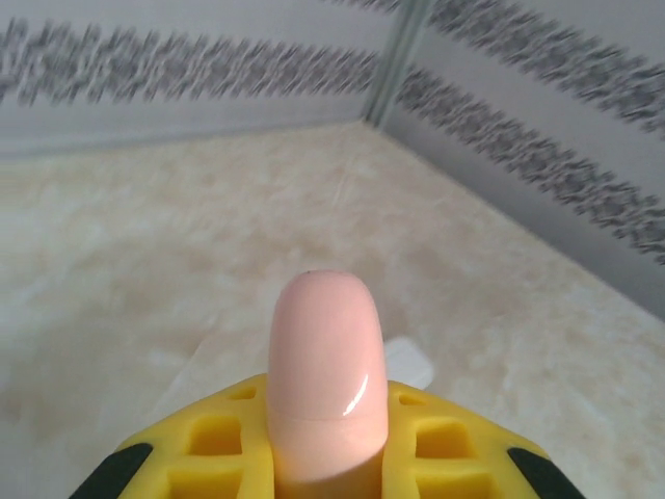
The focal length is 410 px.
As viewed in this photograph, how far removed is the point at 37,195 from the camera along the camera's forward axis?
0.343 metres

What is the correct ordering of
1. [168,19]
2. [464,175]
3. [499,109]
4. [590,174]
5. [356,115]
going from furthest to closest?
[356,115]
[464,175]
[499,109]
[590,174]
[168,19]

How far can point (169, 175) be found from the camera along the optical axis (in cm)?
42.2

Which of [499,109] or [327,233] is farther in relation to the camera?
[499,109]

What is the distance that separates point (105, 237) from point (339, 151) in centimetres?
35.7

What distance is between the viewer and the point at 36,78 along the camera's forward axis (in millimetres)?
373

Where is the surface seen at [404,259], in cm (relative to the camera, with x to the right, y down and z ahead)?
(8.4, 0.7, 43.7)

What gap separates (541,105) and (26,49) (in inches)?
24.56

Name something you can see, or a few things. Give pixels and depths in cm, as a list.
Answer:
- pink case (324, 364): 6.3 cm

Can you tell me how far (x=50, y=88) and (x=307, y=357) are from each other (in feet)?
1.470

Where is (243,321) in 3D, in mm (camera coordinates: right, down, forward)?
(-62, 52, 309)

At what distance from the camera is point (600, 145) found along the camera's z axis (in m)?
0.554

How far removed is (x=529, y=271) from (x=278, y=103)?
0.414 meters

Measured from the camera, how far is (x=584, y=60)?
0.540m

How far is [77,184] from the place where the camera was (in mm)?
368

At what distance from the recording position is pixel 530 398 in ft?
1.111

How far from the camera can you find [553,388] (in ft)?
1.167

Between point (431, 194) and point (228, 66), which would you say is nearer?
point (228, 66)
